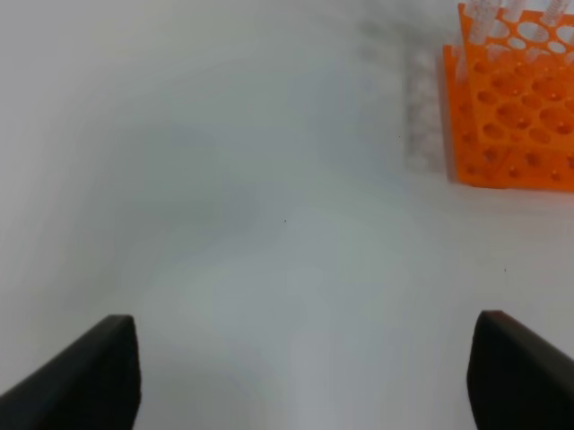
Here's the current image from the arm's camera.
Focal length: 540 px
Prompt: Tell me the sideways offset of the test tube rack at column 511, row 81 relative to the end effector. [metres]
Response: right 0.194 m

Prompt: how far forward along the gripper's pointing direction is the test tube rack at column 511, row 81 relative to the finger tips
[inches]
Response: 15.4 in

